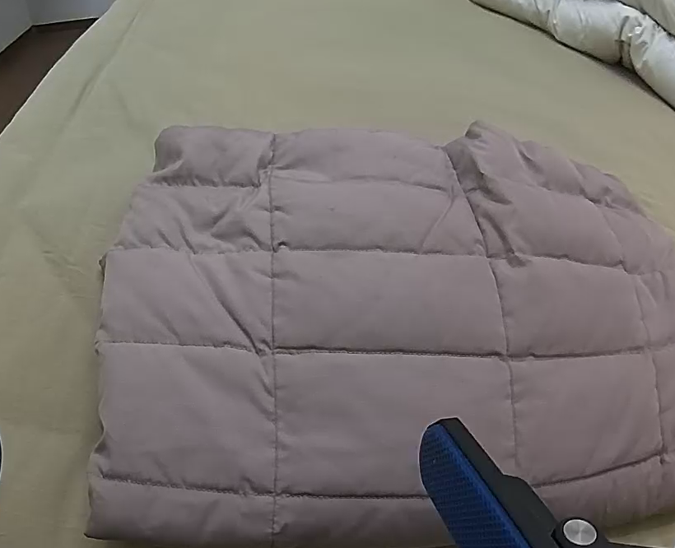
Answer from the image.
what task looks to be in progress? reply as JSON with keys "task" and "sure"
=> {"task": "folding or handling a quilted fabric item on a bed", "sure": false}
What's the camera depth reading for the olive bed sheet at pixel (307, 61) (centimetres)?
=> 65.2
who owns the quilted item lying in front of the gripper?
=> Can't tell who owns it from a photo.
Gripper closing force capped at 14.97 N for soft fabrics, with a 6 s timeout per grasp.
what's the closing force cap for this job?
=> The closing force is capped at 14.97 N.
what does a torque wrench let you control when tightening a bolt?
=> The torque applied to the bolt.
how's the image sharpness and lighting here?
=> A bit soft, with fairly even, dim indoor light.
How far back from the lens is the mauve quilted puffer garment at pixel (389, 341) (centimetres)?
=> 24.5
